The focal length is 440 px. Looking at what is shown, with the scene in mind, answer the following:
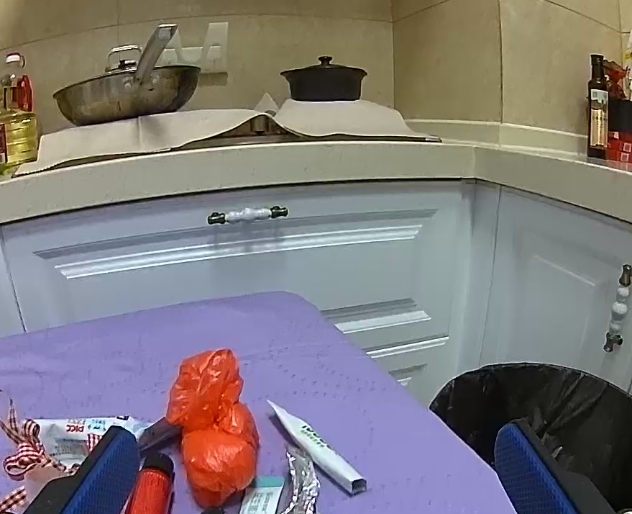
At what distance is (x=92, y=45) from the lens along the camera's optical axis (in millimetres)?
987

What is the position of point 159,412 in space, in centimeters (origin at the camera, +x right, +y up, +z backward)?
(-12.1, -11.7, -31.0)

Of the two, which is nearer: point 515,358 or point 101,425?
point 101,425

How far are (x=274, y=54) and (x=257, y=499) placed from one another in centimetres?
116.1

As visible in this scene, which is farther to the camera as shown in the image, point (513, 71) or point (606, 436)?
point (513, 71)

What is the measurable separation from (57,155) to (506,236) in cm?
80.0

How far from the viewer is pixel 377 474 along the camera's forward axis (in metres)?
0.248

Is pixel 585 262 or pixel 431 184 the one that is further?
pixel 431 184

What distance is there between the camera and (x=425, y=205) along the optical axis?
753 mm

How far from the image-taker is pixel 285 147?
638 mm

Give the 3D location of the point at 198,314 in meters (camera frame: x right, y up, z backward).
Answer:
(-0.133, -0.063, -0.482)

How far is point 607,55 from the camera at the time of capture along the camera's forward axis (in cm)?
87.1

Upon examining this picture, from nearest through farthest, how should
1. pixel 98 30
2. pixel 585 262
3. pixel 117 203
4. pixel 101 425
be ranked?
1. pixel 101 425
2. pixel 585 262
3. pixel 117 203
4. pixel 98 30

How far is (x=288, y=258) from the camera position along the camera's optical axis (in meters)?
0.709

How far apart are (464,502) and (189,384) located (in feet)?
0.597

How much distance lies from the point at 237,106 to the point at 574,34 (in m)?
0.893

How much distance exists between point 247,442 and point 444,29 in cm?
105.7

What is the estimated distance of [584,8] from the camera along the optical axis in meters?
0.816

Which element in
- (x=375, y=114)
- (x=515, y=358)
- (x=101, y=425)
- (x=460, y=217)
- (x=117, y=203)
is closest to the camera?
(x=101, y=425)

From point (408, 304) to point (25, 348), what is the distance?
2.093ft

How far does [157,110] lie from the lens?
785 millimetres

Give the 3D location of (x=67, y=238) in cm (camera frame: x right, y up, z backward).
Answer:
(-37.5, 3.7, -59.2)

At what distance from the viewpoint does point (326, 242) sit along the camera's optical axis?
28.39 inches
